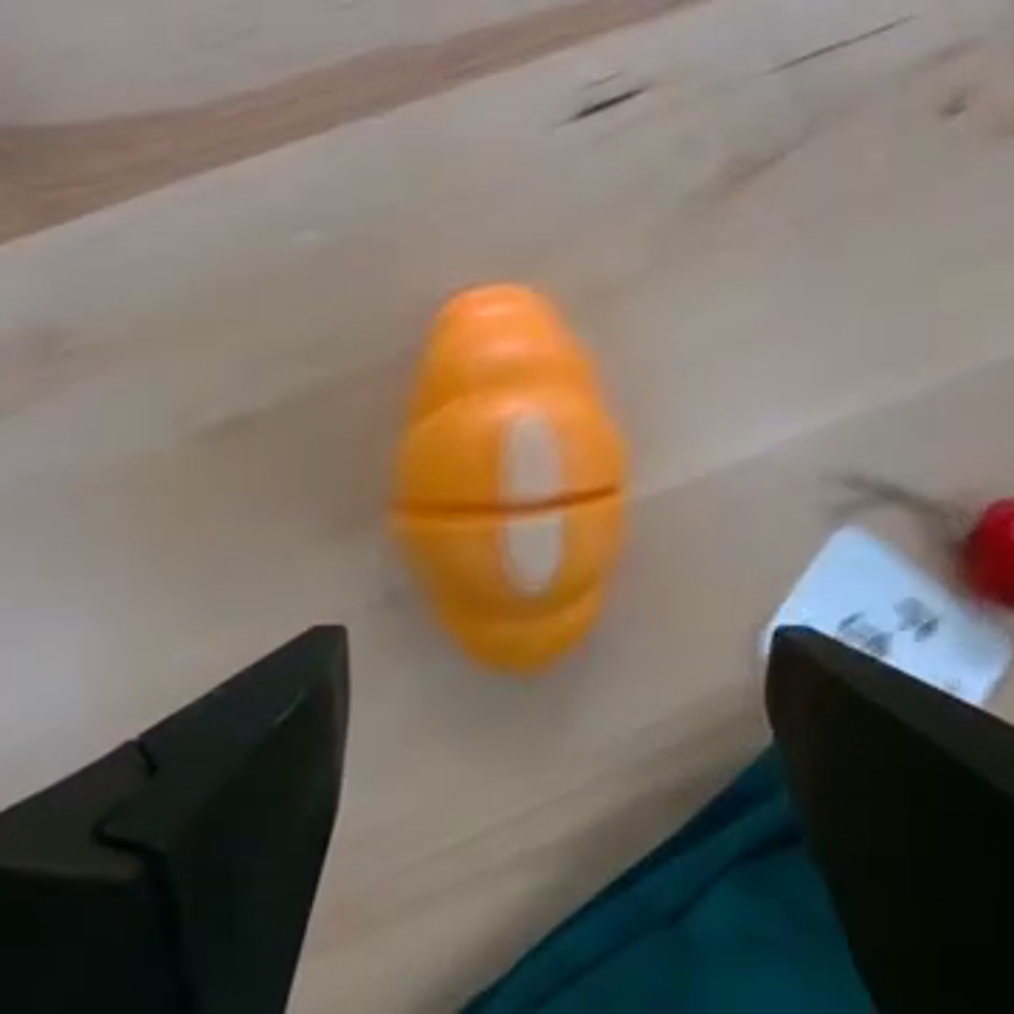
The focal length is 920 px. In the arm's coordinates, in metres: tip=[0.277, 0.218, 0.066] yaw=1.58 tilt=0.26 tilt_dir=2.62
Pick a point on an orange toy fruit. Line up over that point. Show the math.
Orange toy fruit: at (508, 511)
Going straight down, the gripper lands at: (514, 591)
Offset right in the image ≈ -0.001 m
Offset up in the image ≈ 0.014 m
Image right, in the arm's axes = (cos(yaw), sin(yaw)) = (cos(1.58), sin(1.58)) = (-0.009, 1.000)
Image up, in the arm's axes = (-sin(yaw), cos(yaw)) = (-1.000, -0.009)
Move = offset right × image right + offset up × image up = -0.001 × (-0.009, 1.000) + 0.014 × (-1.000, -0.009) = (-0.014, -0.001) m
New position = tip + move = (0.277, 0.218) + (-0.014, -0.001) = (0.263, 0.217) m
Distance to move = √((-0.014)² + (-0.001)²) = 0.014 m
Lined up before the move (within 0.02 m)? 0.014 < 0.02, so yes
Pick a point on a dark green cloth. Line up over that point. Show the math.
Dark green cloth: at (708, 933)
Going straight down, the gripper lands at: (514, 591)
Offset right in the image ≈ 0.043 m
Offset up in the image ≈ -0.078 m
Image right, in the arm's axes = (cos(yaw), sin(yaw)) = (cos(1.58), sin(1.58)) = (-0.009, 1.000)
Image up, in the arm's axes = (-sin(yaw), cos(yaw)) = (-1.000, -0.009)
Move = offset right × image right + offset up × image up = 0.043 × (-0.009, 1.000) + (-0.078) × (-1.000, -0.009) = (0.078, 0.044) m
New position = tip + move = (0.277, 0.218) + (0.078, 0.044) = (0.355, 0.262) m
Distance to move = √(0.078² + 0.044²) = 0.090 m
Lined up before the move (within 0.02 m)? 0.090 ≥ 0.02, so no
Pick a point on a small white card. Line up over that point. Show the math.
Small white card: at (866, 595)
Going straight down, the gripper lands at: (514, 591)
Offset right in the image ≈ 0.082 m
Offset up in the image ≈ -0.010 m
Image right, in the arm's axes = (cos(yaw), sin(yaw)) = (cos(1.58), sin(1.58)) = (-0.009, 1.000)
Image up, in the arm's axes = (-sin(yaw), cos(yaw)) = (-1.000, -0.009)
Move = offset right × image right + offset up × image up = 0.082 × (-0.009, 1.000) + (-0.010) × (-1.000, -0.009) = (0.009, 0.082) m
New position = tip + move = (0.277, 0.218) + (0.009, 0.082) = (0.286, 0.300) m
Distance to move = √(0.009² + 0.082²) = 0.082 m
Lined up before the move (within 0.02 m)? 0.082 ≥ 0.02, so no
